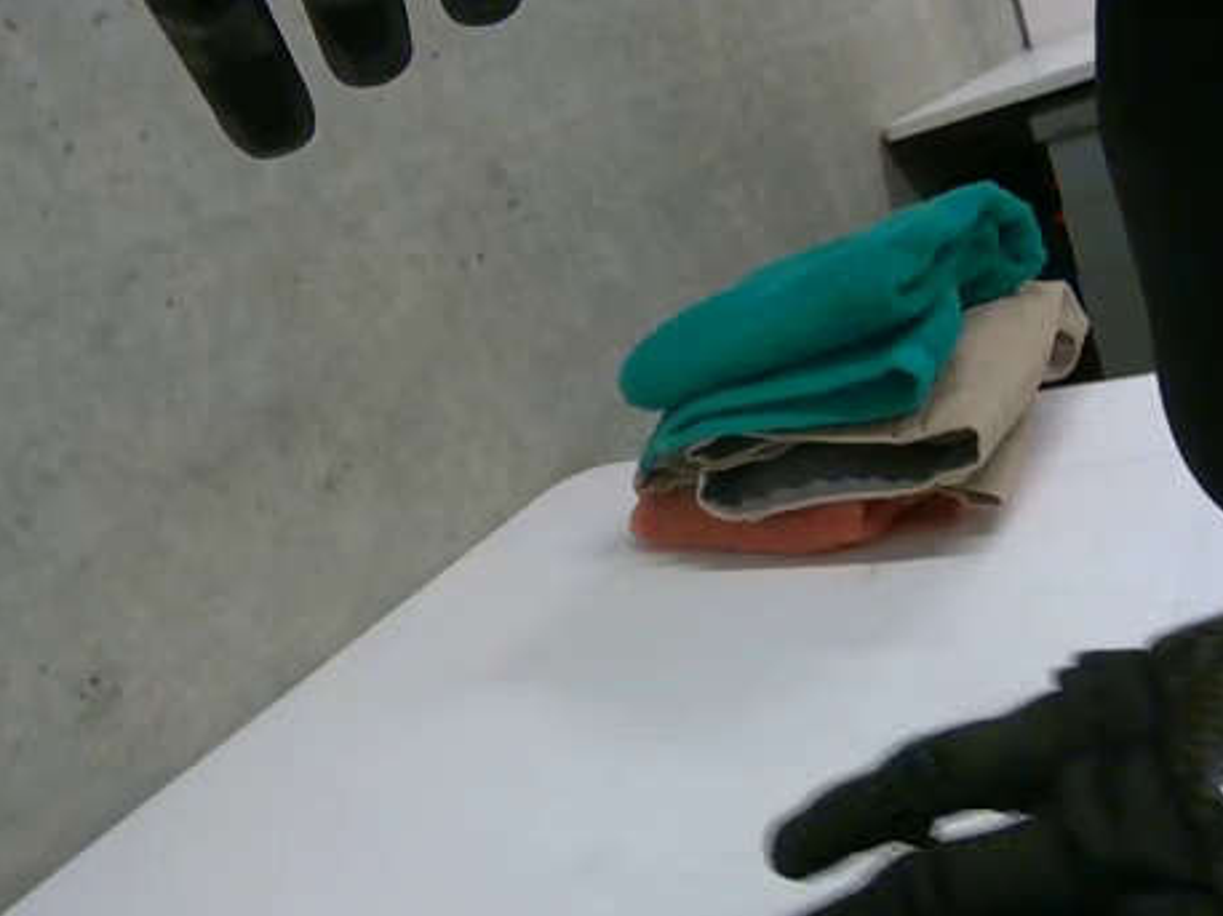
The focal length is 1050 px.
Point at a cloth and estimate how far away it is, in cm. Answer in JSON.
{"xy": [842, 329], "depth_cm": 53.0}
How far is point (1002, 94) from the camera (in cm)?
162.1
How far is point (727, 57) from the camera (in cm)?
133.2
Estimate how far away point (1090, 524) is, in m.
0.518
